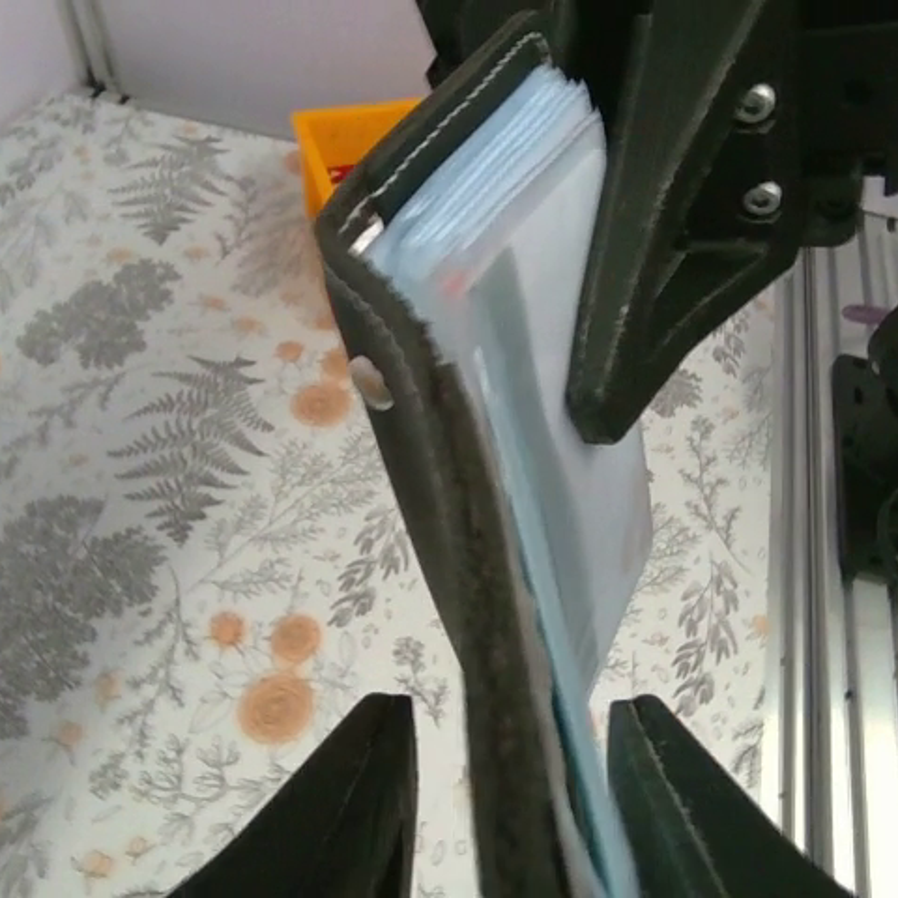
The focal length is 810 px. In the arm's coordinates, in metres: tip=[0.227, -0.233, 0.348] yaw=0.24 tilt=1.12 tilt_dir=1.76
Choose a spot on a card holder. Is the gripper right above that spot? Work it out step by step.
Card holder: at (433, 440)
Where the gripper would land: (514, 739)
Offset right in the picture ≈ -0.011 m
Offset up in the picture ≈ 0.017 m
Picture right, in the arm's axes = (cos(yaw), sin(yaw)) = (cos(0.24), sin(0.24)) = (0.971, 0.238)
Picture up, in the arm's axes = (-sin(yaw), cos(yaw)) = (-0.238, 0.971)
Move = offset right * picture right + offset up * picture up = -0.011 * (0.971, 0.238) + 0.017 * (-0.238, 0.971) = (-0.015, 0.014) m
New position = tip + move = (0.227, -0.233) + (-0.015, 0.014) = (0.212, -0.219) m
Length of the move = sqrt((-0.015)^2 + 0.014^2) = 0.021 m
Lined up (within 0.02 m)? 0.021 >= 0.02, so no
